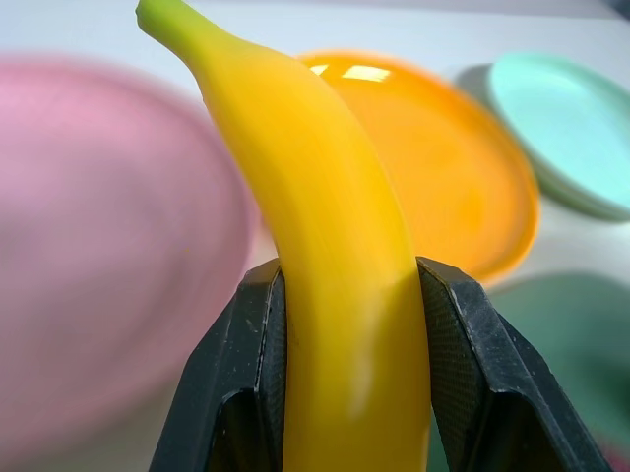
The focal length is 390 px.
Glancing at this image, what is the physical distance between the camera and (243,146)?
0.312 ft

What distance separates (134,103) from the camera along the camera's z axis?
23.0 centimetres

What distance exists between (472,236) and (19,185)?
25.2 cm

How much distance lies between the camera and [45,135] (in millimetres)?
209

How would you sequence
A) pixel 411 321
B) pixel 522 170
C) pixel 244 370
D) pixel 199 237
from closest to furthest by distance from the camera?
pixel 244 370, pixel 411 321, pixel 199 237, pixel 522 170

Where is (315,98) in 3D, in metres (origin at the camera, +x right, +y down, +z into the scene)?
(0.000, -0.035, 0.098)

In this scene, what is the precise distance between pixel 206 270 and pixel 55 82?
14.8 cm

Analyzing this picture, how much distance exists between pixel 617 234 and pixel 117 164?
0.349m

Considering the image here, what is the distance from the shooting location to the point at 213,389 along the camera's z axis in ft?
0.190

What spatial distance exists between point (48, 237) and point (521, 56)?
42.4 centimetres

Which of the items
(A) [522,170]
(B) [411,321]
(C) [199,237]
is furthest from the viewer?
(A) [522,170]

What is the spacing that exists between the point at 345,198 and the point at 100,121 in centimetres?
19.5

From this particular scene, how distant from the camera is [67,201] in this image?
0.191 metres

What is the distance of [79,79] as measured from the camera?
224 millimetres

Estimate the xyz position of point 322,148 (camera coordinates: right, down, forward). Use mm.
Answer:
(2, -21, 92)

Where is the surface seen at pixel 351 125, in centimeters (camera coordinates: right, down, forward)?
(0.9, -2.9, 10.0)

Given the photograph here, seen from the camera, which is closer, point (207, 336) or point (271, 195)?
point (207, 336)

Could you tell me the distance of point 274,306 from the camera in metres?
0.075

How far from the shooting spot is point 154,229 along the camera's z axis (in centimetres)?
19.2

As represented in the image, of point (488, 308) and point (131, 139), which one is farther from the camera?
point (131, 139)

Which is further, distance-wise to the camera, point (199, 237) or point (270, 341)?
point (199, 237)

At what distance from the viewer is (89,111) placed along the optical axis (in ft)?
0.729

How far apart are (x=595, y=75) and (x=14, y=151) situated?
49.7 cm
